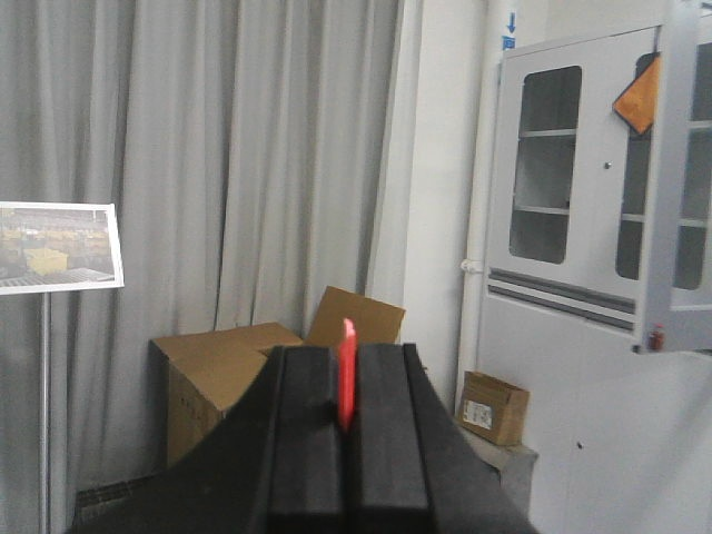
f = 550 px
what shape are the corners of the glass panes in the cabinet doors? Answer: rounded
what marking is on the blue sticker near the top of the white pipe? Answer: a downward arrow
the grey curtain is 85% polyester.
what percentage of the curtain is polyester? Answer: the curtain is 85% polyester.
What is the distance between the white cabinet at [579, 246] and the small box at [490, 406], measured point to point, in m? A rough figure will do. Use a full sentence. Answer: The 3D distance between the white cabinet at [579, 246] and the small box at [490, 406] comes to 0.6 m.
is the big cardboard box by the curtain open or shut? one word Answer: open
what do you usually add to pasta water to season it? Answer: salt
